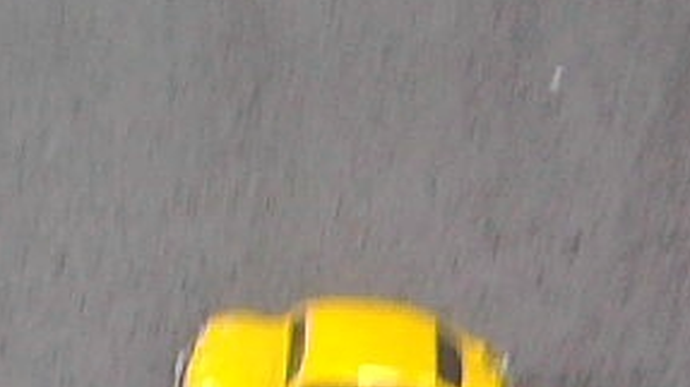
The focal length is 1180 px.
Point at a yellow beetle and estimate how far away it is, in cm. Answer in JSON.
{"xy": [337, 373], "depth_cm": 37.1}
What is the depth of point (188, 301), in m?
0.438
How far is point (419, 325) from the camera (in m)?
0.388
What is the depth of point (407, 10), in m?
0.570
